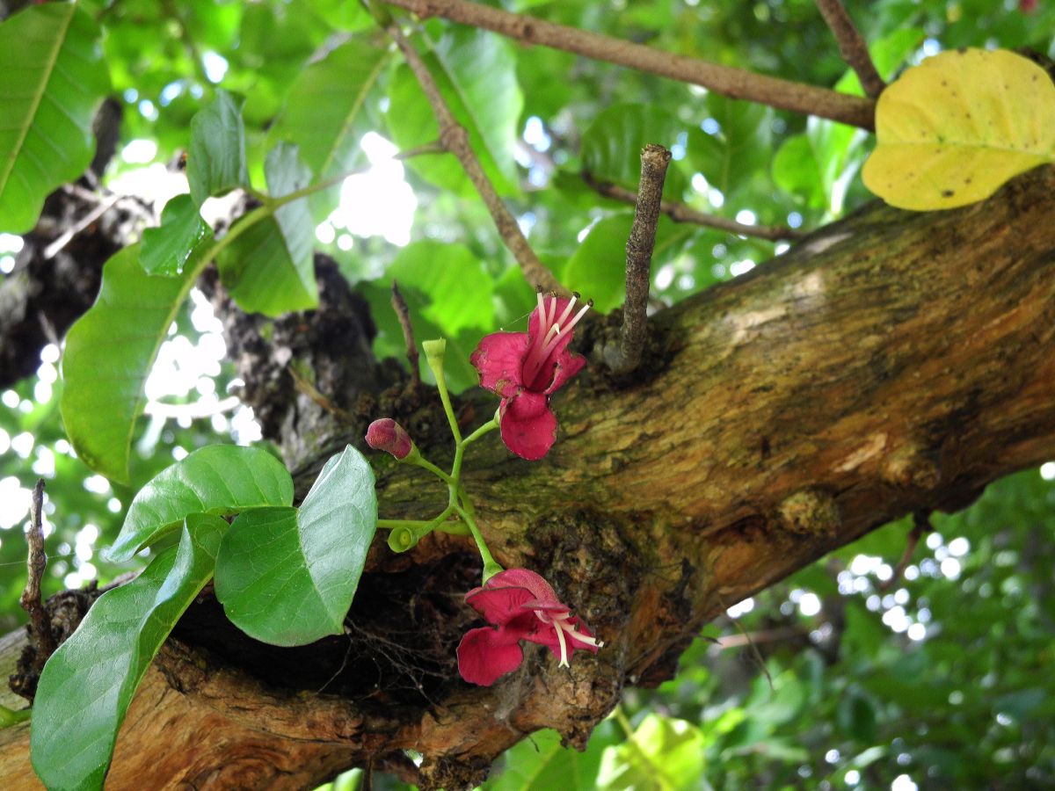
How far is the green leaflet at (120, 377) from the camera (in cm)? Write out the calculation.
Edges: (196, 259), (119, 483)
True size ≈ 5.4 cm
Size in pixels = √((196 − 119)² + (483 − 259)²) = 237 px
Focal length ≈ 1940 px
Depth = focal length × true size / size in pixels = 1940 × 5.4 / 237 = 44.2 cm
